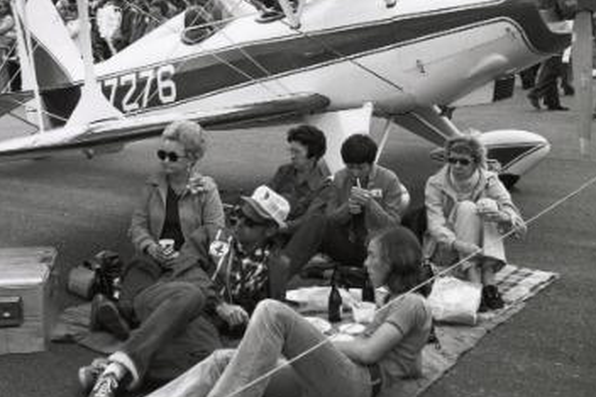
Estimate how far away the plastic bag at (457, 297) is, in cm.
460.5
